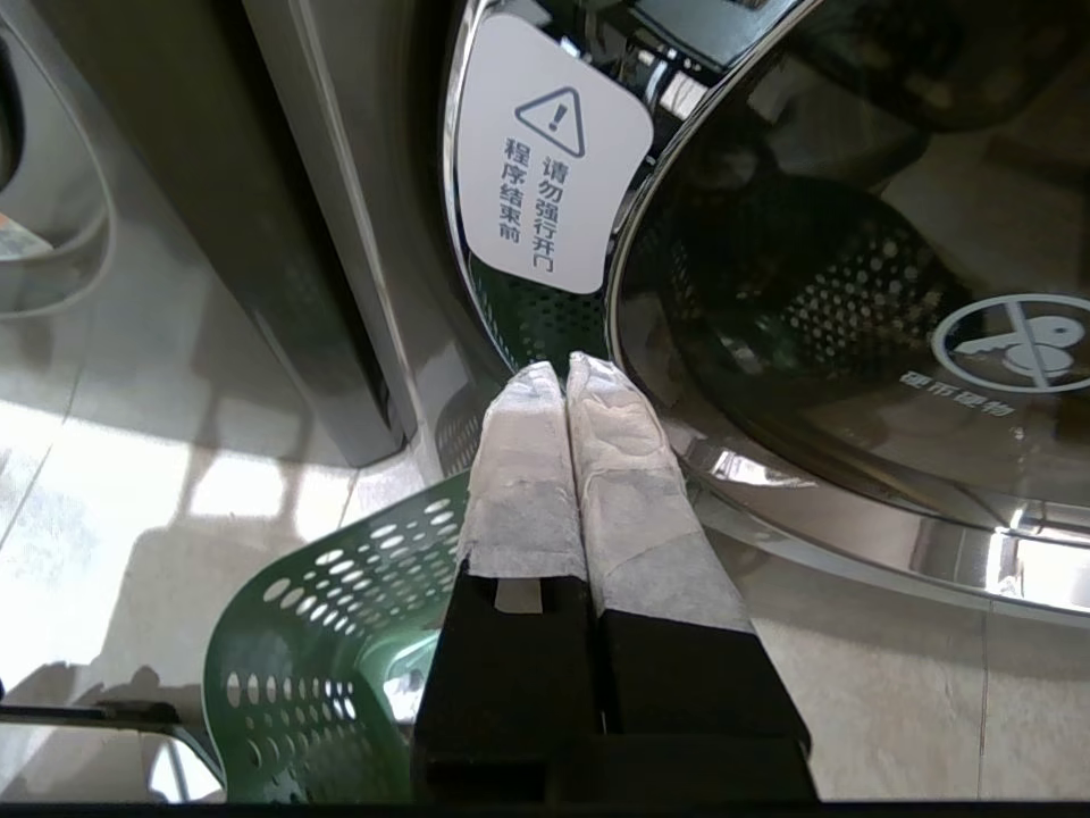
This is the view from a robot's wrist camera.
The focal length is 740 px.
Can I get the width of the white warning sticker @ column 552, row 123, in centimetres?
approximately 5.5 cm

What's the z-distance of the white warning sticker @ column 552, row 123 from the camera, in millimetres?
approximately 209 mm

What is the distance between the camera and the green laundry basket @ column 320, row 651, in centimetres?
approximately 60.4 cm

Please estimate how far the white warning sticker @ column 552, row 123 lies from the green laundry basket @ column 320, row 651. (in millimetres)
approximately 509 mm

